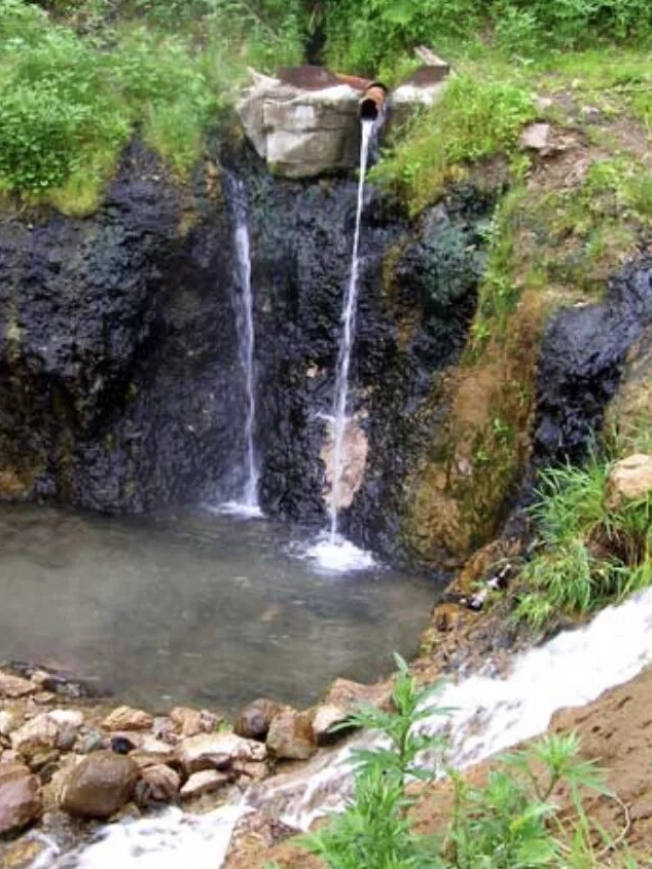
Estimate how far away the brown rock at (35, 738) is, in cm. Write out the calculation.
Endpoints: (10, 736), (58, 736)
Real size: about 23.3 cm
Size in the image = 58 - 10 = 48 px
Focal length: about 1060 px
Depth = focal length * real size / size in the image = 1060 * 23.3 / 48 = 514.5 cm
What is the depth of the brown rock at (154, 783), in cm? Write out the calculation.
Endpoints: (135, 786), (180, 786)
Real size: about 20.3 cm
Size in the image = 180 - 135 = 45 px
Depth = focal length * real size / size in the image = 1060 * 20.3 / 45 = 478.2 cm
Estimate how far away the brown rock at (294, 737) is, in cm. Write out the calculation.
Endpoints: (288, 706), (288, 761)
Real size: about 25.4 cm
Size in the image = 761 - 706 = 55 px
Depth = focal length * real size / size in the image = 1060 * 25.4 / 55 = 489.5 cm
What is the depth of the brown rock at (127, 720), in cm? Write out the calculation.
Endpoints: (101, 721), (153, 717)
Real size: about 26.6 cm
Size in the image = sqrt((153 - 101)^2 + (721 - 717)^2) = 52 px
Depth = focal length * real size / size in the image = 1060 * 26.6 / 52 = 542.2 cm
